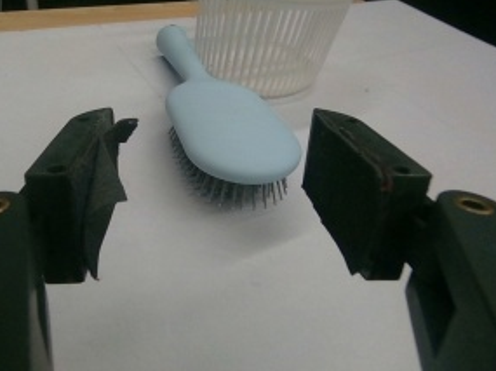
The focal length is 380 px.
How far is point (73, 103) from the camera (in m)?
0.30
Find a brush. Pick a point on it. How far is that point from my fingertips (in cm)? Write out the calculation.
Where the fingertips would meet: at (210, 145), depth ≈ 10.8 cm
Brush: at (235, 143), depth ≈ 21.9 cm
Forward = object depth − fingertip depth = 21.9 − 10.8 = 11.1 cm
Right of the fingertips ≈ 2.0 cm
Down from the fingertips ≈ -0.6 cm
Distance = √(forward² + right² + down²) = √(11.1² + 2.0² + (-0.6)²) = 11.3 cm
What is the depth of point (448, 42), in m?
0.53
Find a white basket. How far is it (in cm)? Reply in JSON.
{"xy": [275, 0], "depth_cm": 27.7}
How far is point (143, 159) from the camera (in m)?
0.26
